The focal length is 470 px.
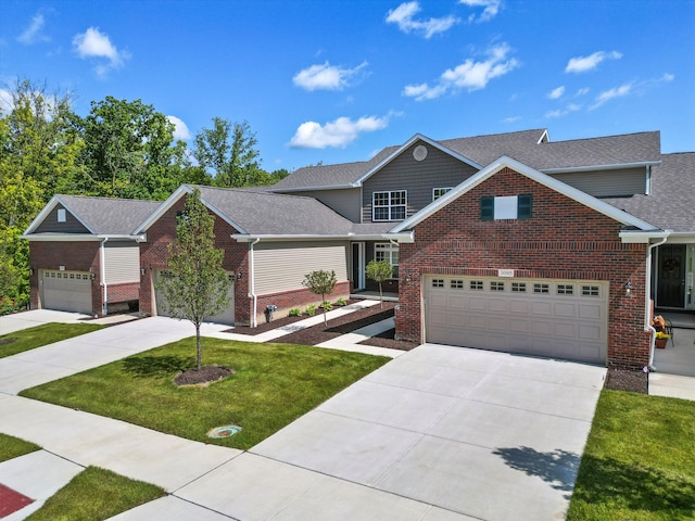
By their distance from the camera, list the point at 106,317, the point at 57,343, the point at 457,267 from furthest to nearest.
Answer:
the point at 106,317 > the point at 57,343 > the point at 457,267

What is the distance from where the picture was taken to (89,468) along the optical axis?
746 cm

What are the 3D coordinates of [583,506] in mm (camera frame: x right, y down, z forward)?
(3006, 3130, 5984)

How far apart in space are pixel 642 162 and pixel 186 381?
16678mm

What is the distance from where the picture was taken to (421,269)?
1412cm

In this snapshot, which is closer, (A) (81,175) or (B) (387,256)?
(B) (387,256)

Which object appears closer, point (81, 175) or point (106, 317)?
point (106, 317)

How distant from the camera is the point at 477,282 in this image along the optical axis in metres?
13.5

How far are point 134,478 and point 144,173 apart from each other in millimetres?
36959

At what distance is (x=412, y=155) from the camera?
2284 cm

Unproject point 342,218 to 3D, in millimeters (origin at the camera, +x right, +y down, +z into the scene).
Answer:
(-260, -2227, 25047)

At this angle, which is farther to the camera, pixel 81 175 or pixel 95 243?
pixel 81 175

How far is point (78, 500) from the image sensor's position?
6.55 metres

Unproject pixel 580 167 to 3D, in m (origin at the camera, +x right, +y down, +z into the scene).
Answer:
(9.04, -3.60, 18.25)

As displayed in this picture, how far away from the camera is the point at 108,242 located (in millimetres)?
21953

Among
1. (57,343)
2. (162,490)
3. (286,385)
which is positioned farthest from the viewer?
(57,343)

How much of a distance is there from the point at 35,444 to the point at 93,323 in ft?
39.7

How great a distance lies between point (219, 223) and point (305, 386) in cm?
918

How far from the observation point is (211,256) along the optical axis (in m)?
11.7

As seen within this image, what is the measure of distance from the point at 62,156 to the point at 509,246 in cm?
3324

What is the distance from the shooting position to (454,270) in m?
13.5

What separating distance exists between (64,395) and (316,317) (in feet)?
32.7

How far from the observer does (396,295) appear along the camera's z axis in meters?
23.3
